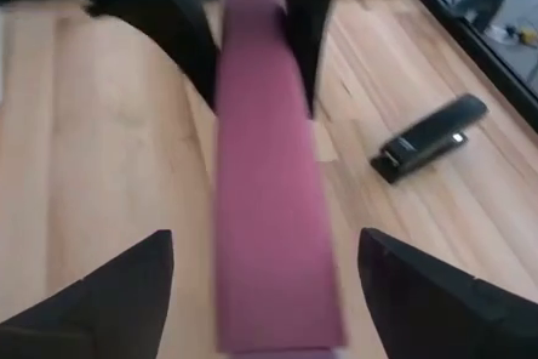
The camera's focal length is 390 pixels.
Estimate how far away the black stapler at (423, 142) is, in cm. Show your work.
Physical size ≈ 12.3 cm
Edges: (377, 171), (485, 105)
Apparent size = sqrt((485 - 377)^2 + (171 - 105)^2) = 127 px
Depth = focal length * physical size / apparent size = 390 * 12.3 / 127 = 37.8 cm
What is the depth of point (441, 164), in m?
0.405
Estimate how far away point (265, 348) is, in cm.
9.0
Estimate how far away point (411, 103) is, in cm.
45.7
